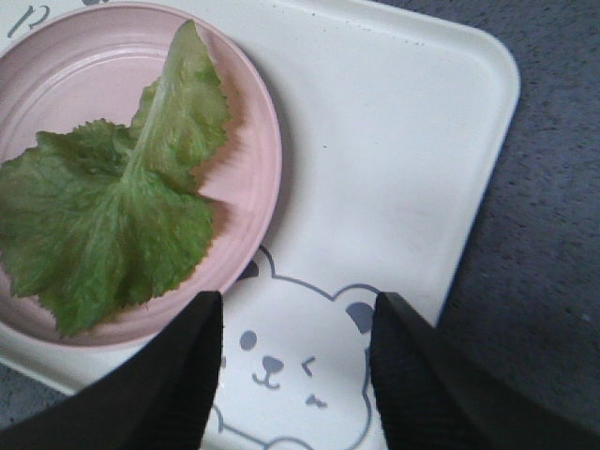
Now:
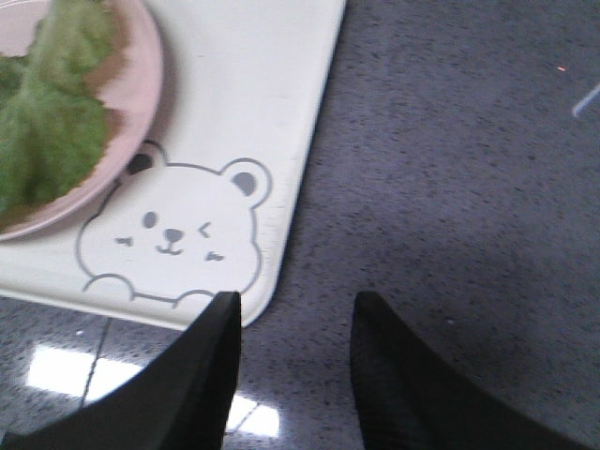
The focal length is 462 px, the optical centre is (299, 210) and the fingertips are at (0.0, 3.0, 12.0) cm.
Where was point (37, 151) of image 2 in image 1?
[135, 244]
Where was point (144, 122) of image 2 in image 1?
[254, 224]
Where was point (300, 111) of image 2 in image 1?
[440, 234]
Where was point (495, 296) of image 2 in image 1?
out of view
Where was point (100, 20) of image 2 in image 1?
[213, 104]
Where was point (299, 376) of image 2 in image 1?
out of view
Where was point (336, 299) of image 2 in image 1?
out of view
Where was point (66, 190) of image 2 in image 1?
[162, 292]
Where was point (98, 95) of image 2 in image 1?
[205, 182]
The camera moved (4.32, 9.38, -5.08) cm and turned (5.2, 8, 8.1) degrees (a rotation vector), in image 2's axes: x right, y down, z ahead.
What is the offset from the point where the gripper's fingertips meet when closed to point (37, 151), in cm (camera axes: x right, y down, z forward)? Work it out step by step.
In image 1: (135, 244)
Lens distortion: small
Without the rotation = (135, 244) rotated by (-5.2, -8, -8.1) degrees = (66, 319)
Shift in y = 319 - 151 = 168 px
Pixels from centre = 319 - 210 = 109 px
Depth = (focal length * move down - pixels from centre * move ahead) / shift = (462 * 9.38 - 109 * (-5.08)) / 168 = (4333.56 - (-553.72)) / 168 = 4887.28 / 168 = 29.1 cm
Right of the camera ≈ -16.3 cm
Down from the camera ≈ -3.7 cm
From the fingertips = (right, down, depth) - fingertips = (-16.3, -3.7, 29.1) - (0.0, 3.0, 12.0) = (-16.3, -6.7, 17.1) cm
Between the fingers? no
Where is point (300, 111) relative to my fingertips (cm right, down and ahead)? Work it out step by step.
In image 1: (440, 234)
Lens distortion: small
Without the rotation = (440, 234) rotated by (-5.2, -8, -8.1) degrees = (378, 260)
Shift in y = 260 - 111 = 149 px
Pixels from centre = 260 - 210 = 50 px
Depth = (focal length * move down - pixels from centre * move ahead) / shift = (462 * 9.38 - 50 * (-5.08)) / 149 = (4333.56 - (-254)) / 149 = 4587.56 / 149 = 30.8 cm
Right of the camera = (x - centre x) * depth / focal length = (300 - 299) * 30.8 / 462 = 0.1 cm
Down from the camera = (y - centre y) * depth / focal length = (111 - 210) * 30.8 / 462 = -6.6 cm
From the fingertips = (right, down, depth) - fingertips = (0.1, -6.6, 30.8) - (0.0, 3.0, 12.0) = (0.1, -9.6, 18.8) cm
Between the fingers? no
